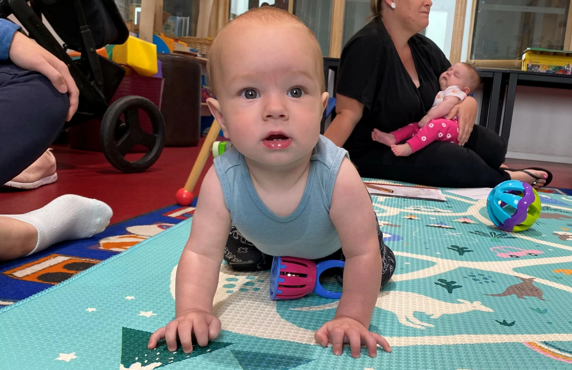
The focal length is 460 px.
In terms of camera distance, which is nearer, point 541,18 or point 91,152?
point 91,152

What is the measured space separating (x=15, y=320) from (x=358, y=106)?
124 centimetres

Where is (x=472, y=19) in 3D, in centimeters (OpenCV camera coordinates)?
(162, -144, 397)

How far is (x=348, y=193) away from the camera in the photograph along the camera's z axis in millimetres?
566

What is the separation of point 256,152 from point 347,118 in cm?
110

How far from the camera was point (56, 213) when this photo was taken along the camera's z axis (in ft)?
2.85

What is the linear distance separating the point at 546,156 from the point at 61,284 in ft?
11.6

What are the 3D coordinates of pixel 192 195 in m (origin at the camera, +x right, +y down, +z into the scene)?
(-0.27, 0.03, 1.30)

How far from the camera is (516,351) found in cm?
52

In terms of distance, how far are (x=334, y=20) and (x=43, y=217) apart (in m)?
3.87

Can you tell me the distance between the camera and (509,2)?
3.96m

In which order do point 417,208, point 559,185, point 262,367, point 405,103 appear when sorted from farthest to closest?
point 559,185 > point 405,103 > point 417,208 > point 262,367

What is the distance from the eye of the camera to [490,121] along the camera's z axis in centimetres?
260

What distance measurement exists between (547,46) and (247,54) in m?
4.20

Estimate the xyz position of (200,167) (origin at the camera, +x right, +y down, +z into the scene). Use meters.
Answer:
(-0.24, -0.05, 1.29)

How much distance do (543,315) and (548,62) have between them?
2377 millimetres

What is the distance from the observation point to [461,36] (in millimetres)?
4000

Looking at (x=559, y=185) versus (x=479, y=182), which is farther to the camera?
(x=559, y=185)

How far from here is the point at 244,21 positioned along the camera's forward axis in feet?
1.74

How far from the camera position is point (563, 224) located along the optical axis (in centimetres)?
120

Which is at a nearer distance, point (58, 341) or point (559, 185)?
point (58, 341)

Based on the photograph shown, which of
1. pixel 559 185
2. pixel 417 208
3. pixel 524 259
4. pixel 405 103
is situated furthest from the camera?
pixel 559 185

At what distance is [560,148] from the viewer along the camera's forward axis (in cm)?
332
